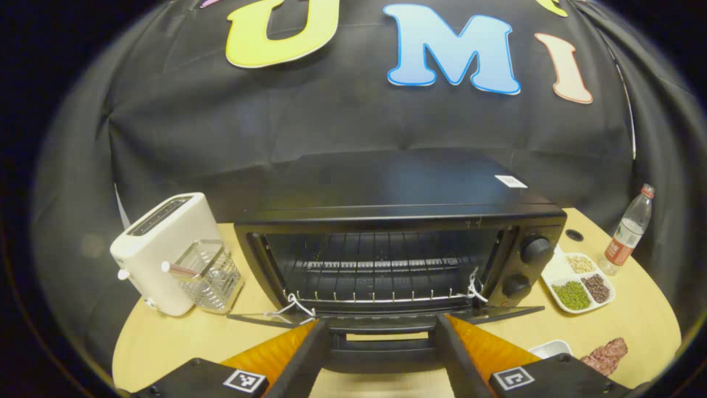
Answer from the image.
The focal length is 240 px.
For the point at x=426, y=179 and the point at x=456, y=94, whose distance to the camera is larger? The point at x=456, y=94 is further away.
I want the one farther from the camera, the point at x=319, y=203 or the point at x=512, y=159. I'd go with the point at x=512, y=159.
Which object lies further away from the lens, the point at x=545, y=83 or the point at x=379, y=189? The point at x=545, y=83 is the farther one.
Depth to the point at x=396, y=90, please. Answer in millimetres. It's roughly 475 mm from the lens.
